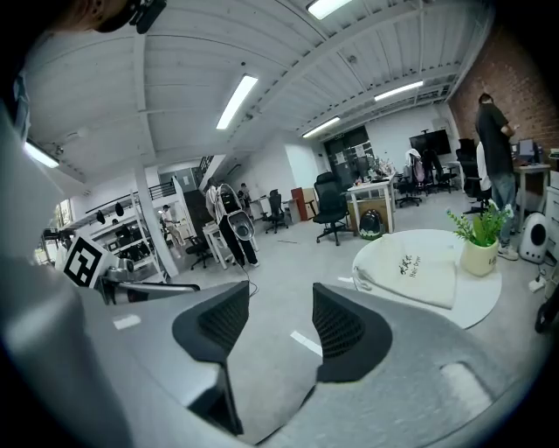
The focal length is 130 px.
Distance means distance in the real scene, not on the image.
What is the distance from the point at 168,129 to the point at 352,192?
11.135 feet

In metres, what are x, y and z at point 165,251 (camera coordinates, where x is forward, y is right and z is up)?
(2.294, -2.437, -0.762)

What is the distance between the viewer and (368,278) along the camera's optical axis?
0.312m

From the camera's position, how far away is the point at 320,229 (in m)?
2.702

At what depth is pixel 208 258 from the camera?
2.888 meters

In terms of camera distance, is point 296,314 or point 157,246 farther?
point 157,246

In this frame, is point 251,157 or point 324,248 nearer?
point 324,248

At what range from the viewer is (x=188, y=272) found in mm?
2356

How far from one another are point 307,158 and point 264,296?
406.7cm

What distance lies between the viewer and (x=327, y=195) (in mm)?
2172

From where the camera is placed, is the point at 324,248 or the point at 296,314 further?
the point at 324,248

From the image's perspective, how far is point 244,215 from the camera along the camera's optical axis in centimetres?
188.9

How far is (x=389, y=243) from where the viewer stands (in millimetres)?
406

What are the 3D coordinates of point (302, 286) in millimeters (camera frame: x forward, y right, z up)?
(1261, 242, -723)

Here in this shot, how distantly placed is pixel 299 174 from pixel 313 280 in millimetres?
3139

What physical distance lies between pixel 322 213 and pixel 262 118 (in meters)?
2.522

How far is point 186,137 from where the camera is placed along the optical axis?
90.96 inches
